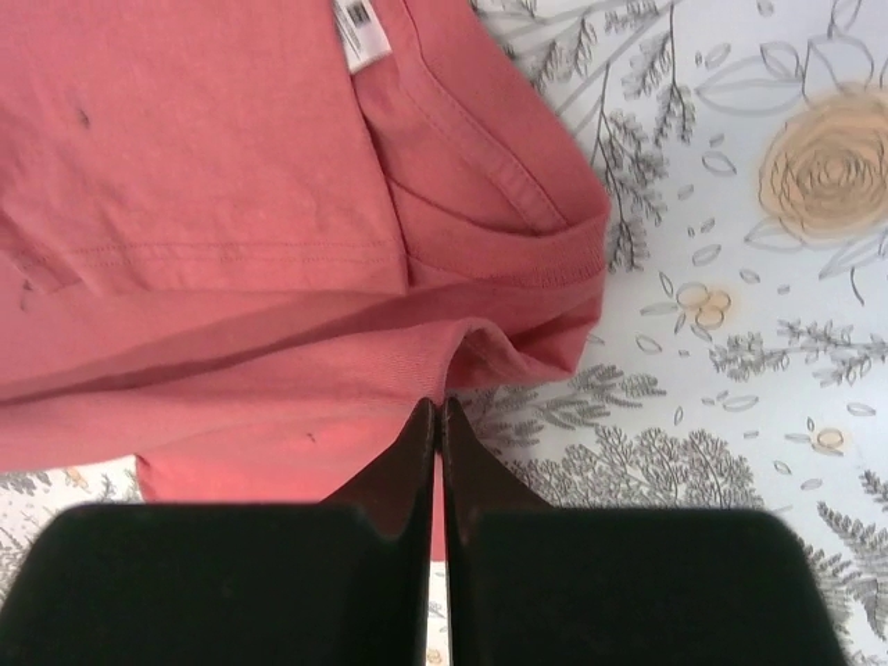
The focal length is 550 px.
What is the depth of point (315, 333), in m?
0.225
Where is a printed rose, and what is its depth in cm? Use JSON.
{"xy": [824, 169], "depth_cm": 15.0}
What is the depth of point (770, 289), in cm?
16.9
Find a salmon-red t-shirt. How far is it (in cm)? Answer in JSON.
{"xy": [267, 246], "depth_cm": 21.0}
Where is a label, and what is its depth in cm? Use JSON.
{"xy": [365, 42], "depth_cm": 16.2}
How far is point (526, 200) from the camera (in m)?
0.172
